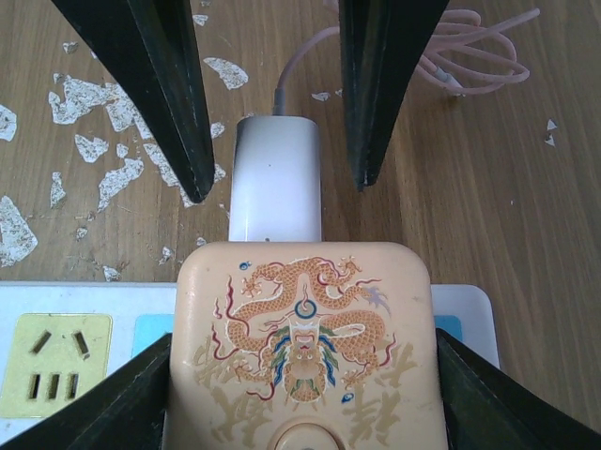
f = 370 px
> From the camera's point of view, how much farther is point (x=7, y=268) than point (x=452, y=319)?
0.028 meters.
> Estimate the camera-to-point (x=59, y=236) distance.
0.168 meters.
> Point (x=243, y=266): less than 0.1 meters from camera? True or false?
True.
